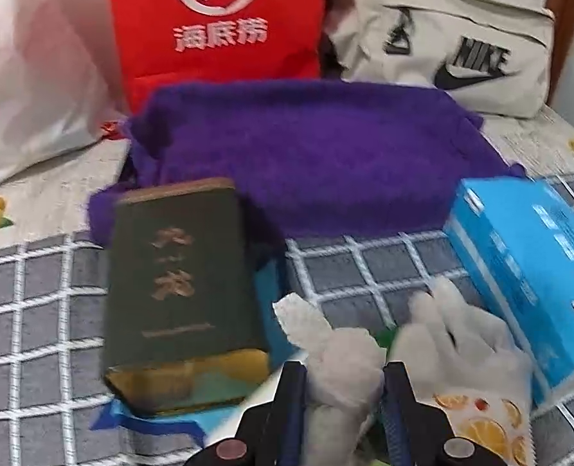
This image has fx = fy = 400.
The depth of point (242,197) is 26 cm.
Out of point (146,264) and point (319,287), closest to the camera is point (146,264).
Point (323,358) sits 12 cm from the camera.
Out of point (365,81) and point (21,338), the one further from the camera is point (365,81).
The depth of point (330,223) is 28 cm.
